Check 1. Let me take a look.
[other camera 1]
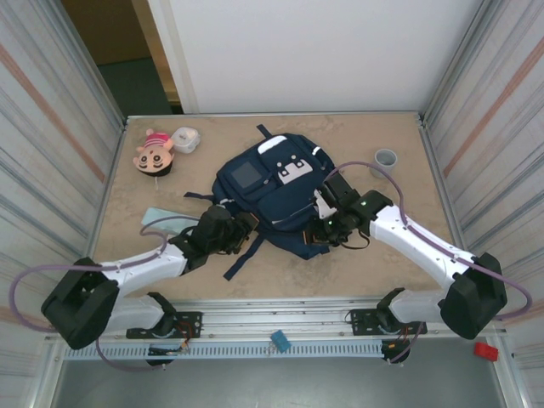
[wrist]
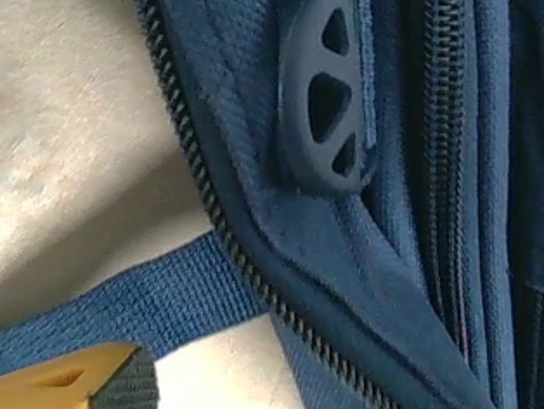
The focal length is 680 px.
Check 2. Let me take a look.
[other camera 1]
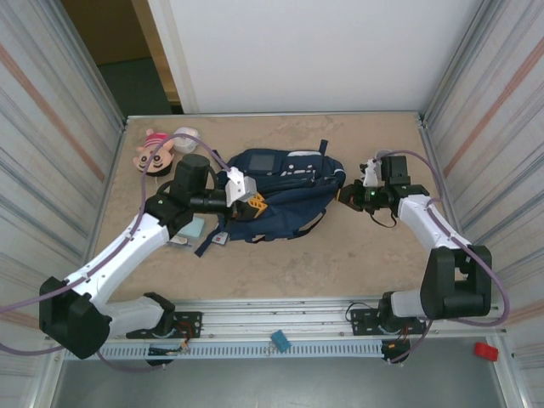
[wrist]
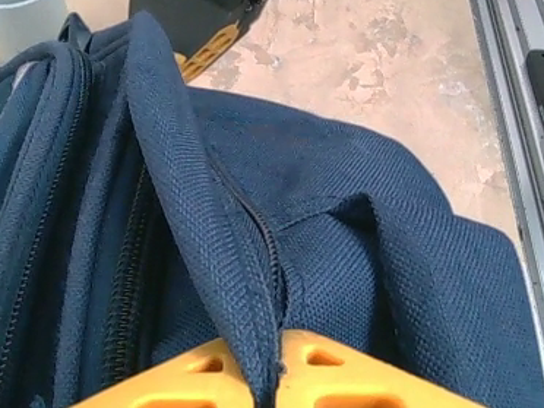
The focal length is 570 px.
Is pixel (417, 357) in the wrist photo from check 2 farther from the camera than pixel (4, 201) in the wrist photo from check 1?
No.
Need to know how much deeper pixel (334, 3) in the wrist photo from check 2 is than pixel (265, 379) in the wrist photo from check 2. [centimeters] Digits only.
51.5
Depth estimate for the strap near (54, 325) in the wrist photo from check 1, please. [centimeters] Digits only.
13.8
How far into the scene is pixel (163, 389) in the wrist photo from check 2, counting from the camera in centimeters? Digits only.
7.4
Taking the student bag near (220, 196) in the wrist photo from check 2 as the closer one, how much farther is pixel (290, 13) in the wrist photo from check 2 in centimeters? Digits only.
48.9
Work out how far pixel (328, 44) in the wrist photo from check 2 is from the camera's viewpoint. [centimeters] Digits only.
54.9
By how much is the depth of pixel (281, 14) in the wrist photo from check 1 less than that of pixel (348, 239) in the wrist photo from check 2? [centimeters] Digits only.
2.6
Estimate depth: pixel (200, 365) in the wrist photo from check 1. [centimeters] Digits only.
18.9
